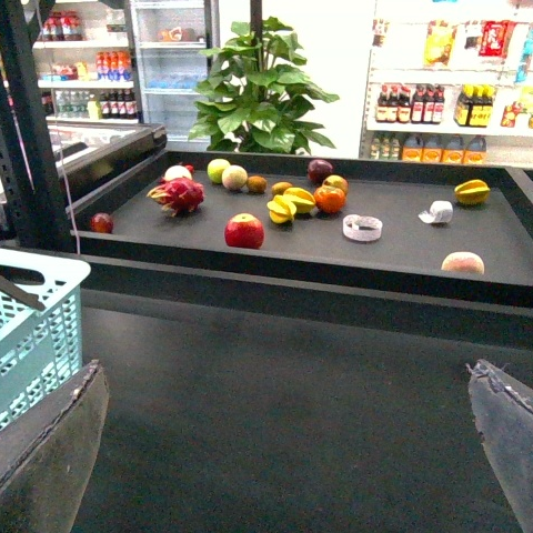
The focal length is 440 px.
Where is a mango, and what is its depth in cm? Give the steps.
Position in the image: (463, 263)
Edges: (444, 260), (483, 263)
Span in the image = √((483 − 444)² + (263 − 260)²) = 39 px
Real span ≈ 7.8 cm
Depth = focal length × real span / span in the image = 440 × 7.8 / 39 = 88.0 cm
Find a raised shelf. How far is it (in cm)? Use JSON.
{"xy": [398, 250], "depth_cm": 106.4}
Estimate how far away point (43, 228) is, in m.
0.969
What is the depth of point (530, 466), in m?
0.080
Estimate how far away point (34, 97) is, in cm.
84.5
